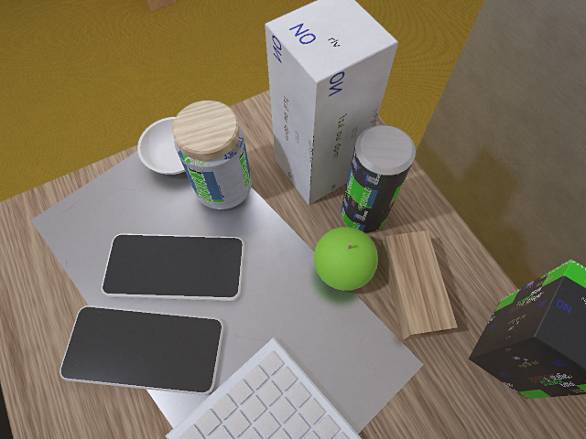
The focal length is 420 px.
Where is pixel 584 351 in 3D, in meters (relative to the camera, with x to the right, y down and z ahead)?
(0.208, 0.094, 0.299)

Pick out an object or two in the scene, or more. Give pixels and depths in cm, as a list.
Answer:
- box [539, 336]: 30.4 cm
- can [376, 176]: 36.6 cm
- block [417, 285]: 41.8 cm
- phone [144, 349]: 41.6 cm

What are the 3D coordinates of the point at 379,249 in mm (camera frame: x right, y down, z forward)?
(97, 33, 470)

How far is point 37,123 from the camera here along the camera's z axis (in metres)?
1.586

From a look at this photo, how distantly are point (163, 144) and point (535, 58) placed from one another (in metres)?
0.555

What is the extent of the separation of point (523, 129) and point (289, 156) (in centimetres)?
47.1

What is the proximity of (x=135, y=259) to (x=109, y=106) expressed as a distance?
4.490 ft

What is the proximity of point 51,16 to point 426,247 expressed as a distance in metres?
2.050

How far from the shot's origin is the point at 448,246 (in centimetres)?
47.1

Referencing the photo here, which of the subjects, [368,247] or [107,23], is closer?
[368,247]

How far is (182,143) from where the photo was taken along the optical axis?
390 millimetres

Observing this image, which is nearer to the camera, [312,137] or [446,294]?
[312,137]

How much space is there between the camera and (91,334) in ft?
1.386

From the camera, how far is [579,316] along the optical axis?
31.0cm

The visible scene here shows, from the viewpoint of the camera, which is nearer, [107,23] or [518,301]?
[518,301]

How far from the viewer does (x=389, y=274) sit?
44.5cm

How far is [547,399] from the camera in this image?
404 mm

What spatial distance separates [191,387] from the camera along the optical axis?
40.1cm
